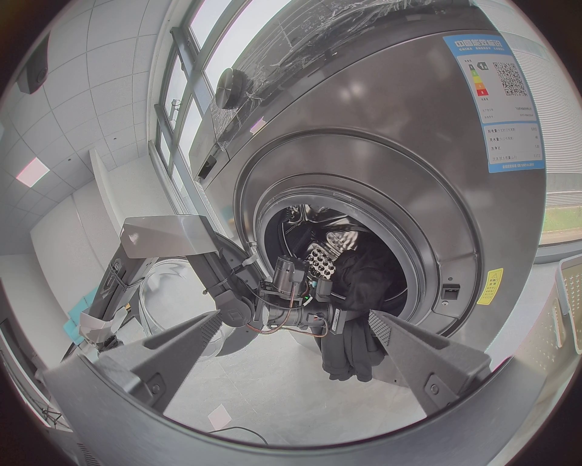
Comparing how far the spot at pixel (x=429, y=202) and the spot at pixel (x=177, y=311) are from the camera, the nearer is the spot at pixel (x=429, y=202).
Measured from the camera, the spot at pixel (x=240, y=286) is 24 centimeters away.
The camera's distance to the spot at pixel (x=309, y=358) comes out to 54 centimeters.
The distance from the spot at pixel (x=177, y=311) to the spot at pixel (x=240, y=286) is 29 centimeters.
